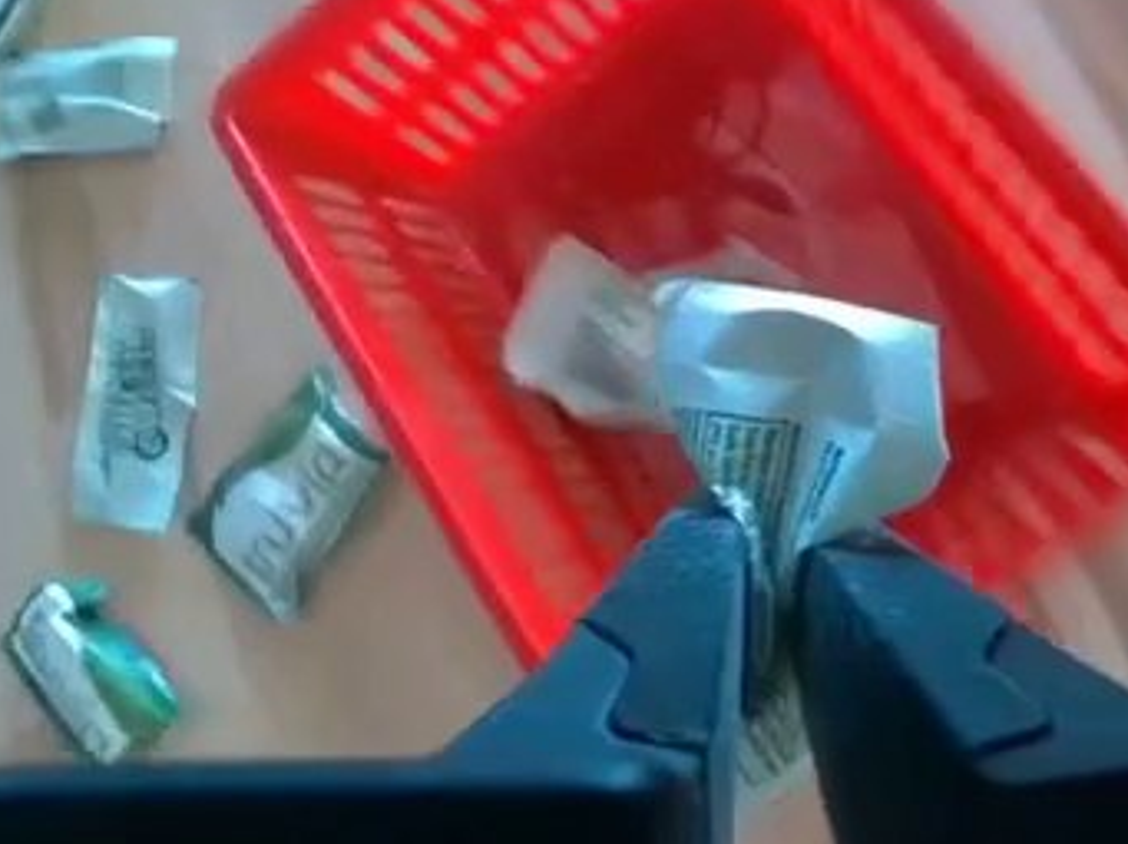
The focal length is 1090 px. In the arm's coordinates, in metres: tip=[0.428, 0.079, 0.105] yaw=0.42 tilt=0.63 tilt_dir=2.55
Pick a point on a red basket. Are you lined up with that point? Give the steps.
Red basket: pixel (636, 61)
Where the gripper would land, going straight down: (928, 528)
Offset right in the picture ≈ -0.058 m
Offset up in the picture ≈ 0.101 m
Picture right, in the arm's axes = (cos(yaw), sin(yaw)) = (cos(0.42), sin(0.42)) = (0.913, 0.408)
Picture up, in the arm's axes = (-sin(yaw), cos(yaw)) = (-0.408, 0.913)
Move = offset right × picture right + offset up × picture up = -0.058 × (0.913, 0.408) + 0.101 × (-0.408, 0.913) = (-0.094, 0.069) m
New position = tip + move = (0.428, 0.079) + (-0.094, 0.069) = (0.334, 0.148) m
Distance to move = √((-0.094)² + 0.069²) = 0.117 m
Lined up (within 0.02 m)? 0.117 ≥ 0.02, so no
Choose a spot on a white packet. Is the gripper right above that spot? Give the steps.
White packet: pixel (84, 94)
Where the gripper would land, going straight down: (928, 528)
Offset right in the picture ≈ -0.209 m
Offset up in the picture ≈ 0.112 m
Picture right, in the arm's axes = (cos(yaw), sin(yaw)) = (cos(0.42), sin(0.42)) = (0.913, 0.408)
Picture up, in the arm's axes = (-sin(yaw), cos(yaw)) = (-0.408, 0.913)
Move = offset right × picture right + offset up × picture up = -0.209 × (0.913, 0.408) + 0.112 × (-0.408, 0.913) = (-0.237, 0.017) m
New position = tip + move = (0.428, 0.079) + (-0.237, 0.017) = (0.191, 0.096) m
Distance to move = √((-0.237)² + 0.017²) = 0.238 m
Lined up (within 0.02 m)? 0.238 ≥ 0.02, so no
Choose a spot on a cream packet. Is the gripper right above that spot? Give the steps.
Cream packet: pixel (137, 395)
Where the gripper would land, going straight down: (928, 528)
Offset right in the picture ≈ -0.188 m
Offset up in the picture ≈ 0.032 m
Picture right, in the arm's axes = (cos(yaw), sin(yaw)) = (cos(0.42), sin(0.42)) = (0.913, 0.408)
Picture up, in the arm's axes = (-sin(yaw), cos(yaw)) = (-0.408, 0.913)
Move = offset right × picture right + offset up × picture up = -0.188 × (0.913, 0.408) + 0.032 × (-0.408, 0.913) = (-0.185, -0.047) m
New position = tip + move = (0.428, 0.079) + (-0.185, -0.047) = (0.243, 0.032) m
Distance to move = √((-0.185)² + (-0.047)²) = 0.191 m
Lined up (within 0.02 m)? 0.191 ≥ 0.02, so no
